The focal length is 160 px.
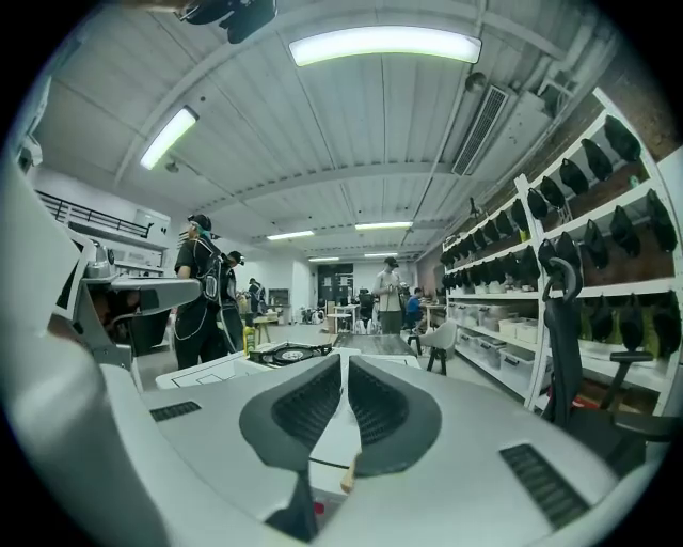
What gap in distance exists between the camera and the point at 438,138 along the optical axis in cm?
149.0

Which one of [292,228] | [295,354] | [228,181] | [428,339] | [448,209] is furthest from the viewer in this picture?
[292,228]

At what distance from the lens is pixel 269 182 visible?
94.15 inches

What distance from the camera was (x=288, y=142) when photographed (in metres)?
1.65

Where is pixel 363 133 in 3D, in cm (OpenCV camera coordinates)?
(24.3, -171.8, 155.8)

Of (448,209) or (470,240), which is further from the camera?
(448,209)

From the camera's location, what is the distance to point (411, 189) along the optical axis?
265.9 cm

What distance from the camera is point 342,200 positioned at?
10.130ft

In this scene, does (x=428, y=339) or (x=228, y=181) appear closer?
(x=428, y=339)

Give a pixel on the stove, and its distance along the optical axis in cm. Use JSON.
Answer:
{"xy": [285, 352], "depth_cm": 50.7}

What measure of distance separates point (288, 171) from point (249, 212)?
167.7cm

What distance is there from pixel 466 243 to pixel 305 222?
11.804 ft

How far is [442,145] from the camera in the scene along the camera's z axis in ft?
4.49

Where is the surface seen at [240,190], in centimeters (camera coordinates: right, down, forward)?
(-191.6, -156.8, 248.4)

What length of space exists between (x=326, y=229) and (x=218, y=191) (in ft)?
9.06

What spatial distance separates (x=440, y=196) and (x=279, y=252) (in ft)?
15.32

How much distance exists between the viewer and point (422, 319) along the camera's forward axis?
3.93 meters

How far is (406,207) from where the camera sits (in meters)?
3.29
